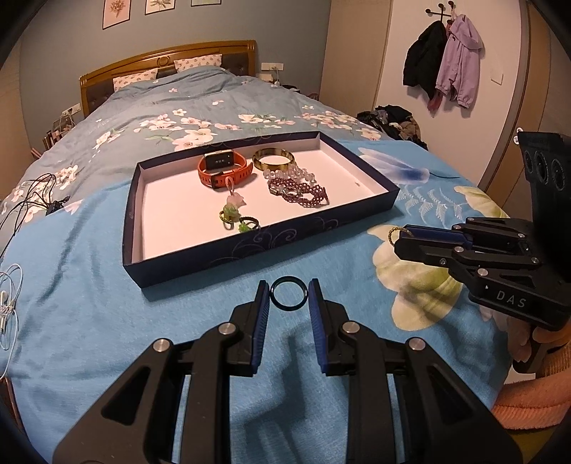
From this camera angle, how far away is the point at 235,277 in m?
0.174

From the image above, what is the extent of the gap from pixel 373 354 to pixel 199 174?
0.865ft

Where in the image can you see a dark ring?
(288, 292)

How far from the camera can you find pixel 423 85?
1.056 metres

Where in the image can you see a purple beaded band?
[299,190]

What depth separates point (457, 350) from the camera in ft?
0.423

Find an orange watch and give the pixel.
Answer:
(221, 169)

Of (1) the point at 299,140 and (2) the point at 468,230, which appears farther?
(1) the point at 299,140

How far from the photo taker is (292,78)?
6.803 ft

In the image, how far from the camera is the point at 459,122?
1048mm

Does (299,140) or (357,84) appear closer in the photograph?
(299,140)

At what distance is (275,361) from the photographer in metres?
0.129

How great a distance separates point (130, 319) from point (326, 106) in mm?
1172

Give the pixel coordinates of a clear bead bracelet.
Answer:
(289, 174)

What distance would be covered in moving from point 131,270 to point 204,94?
4.676 feet

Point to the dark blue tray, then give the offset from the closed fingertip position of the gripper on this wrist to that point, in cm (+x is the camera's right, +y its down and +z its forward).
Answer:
(249, 246), offset (-3.2, -2.2, 5.1)

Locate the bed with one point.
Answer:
(89,303)

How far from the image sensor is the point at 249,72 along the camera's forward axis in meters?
1.751

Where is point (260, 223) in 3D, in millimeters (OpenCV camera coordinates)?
(-28, -7, 221)

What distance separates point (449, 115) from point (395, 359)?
1760mm

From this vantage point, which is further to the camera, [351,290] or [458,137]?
[458,137]

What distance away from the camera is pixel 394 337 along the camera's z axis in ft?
0.471

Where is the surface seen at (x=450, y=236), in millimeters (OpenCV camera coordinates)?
(122, 4, 131)
